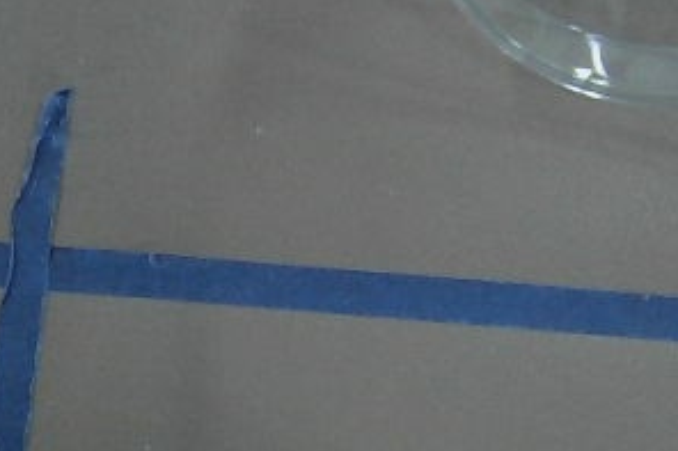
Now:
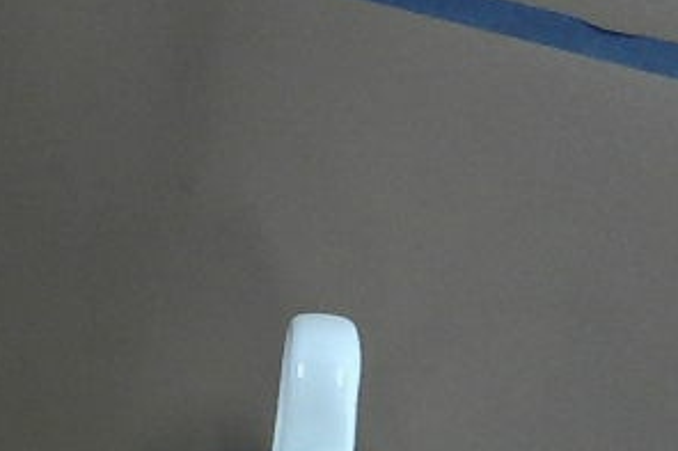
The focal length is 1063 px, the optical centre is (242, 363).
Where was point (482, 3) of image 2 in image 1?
out of view
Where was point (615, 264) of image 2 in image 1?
out of view
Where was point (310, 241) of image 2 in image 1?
out of view
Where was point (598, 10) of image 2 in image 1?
out of view
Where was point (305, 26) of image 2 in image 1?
out of view
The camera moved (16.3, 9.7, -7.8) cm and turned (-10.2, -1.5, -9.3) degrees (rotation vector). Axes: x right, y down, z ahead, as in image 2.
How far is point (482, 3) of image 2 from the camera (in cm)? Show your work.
Same point in image 1: out of view, so can't triangulate
Depth ≈ 29.1 cm
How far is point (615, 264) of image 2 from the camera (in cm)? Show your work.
Same point in image 1: out of view, so can't triangulate
Depth ≈ 29.0 cm
